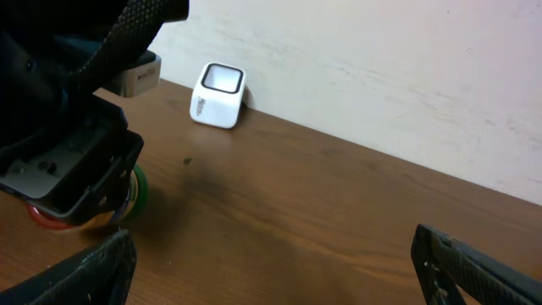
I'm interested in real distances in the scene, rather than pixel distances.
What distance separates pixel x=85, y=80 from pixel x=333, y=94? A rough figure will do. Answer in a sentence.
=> Measured in 3D, the distance from pixel x=85, y=80 to pixel x=333, y=94 is 0.49 m.
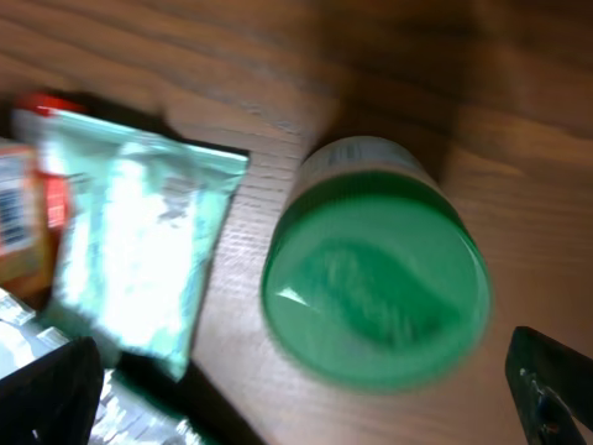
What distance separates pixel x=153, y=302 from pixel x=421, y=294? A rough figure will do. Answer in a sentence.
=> Measured in 3D, the distance from pixel x=153, y=302 to pixel x=421, y=294 is 0.14 m.
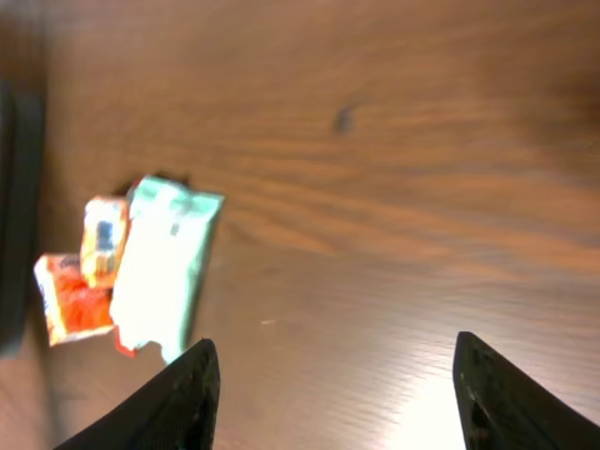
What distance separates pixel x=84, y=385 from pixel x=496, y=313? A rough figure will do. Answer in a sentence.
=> Measured in 3D, the distance from pixel x=84, y=385 to pixel x=496, y=313 is 0.41 m.
